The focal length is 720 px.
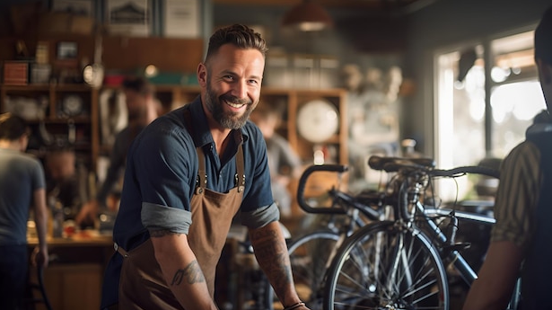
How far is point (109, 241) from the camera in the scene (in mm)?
5044

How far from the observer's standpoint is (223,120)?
2377mm

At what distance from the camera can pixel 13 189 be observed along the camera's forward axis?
4322 millimetres

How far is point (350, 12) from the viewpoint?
9.87 meters

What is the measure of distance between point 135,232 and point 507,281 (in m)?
1.17

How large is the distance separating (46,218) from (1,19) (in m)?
4.24

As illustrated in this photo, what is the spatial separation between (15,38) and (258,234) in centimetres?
617

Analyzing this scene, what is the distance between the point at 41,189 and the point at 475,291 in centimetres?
326

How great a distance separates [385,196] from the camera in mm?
3350

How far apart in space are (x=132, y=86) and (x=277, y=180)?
7.40 ft

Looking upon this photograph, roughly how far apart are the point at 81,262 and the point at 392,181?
2812 millimetres

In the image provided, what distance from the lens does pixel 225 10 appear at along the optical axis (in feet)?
30.8

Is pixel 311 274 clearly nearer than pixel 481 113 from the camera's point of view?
Yes

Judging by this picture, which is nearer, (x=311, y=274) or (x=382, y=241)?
(x=382, y=241)

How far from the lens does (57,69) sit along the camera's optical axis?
7.94 m

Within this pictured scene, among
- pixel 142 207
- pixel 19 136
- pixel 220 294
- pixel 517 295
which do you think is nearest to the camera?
pixel 142 207

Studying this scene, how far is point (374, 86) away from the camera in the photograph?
31.6 feet

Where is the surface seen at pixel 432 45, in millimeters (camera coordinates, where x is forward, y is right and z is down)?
(9117, 1992, -1397)

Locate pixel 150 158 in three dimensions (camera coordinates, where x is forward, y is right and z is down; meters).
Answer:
(2.20, -0.39, 0.01)

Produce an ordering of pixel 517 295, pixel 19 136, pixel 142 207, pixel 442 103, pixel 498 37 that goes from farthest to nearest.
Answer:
pixel 442 103 → pixel 498 37 → pixel 19 136 → pixel 517 295 → pixel 142 207

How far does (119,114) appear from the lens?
790 centimetres

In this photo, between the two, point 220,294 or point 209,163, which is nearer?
point 209,163

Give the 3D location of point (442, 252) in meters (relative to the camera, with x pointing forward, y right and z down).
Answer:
(3.19, 0.74, 0.43)
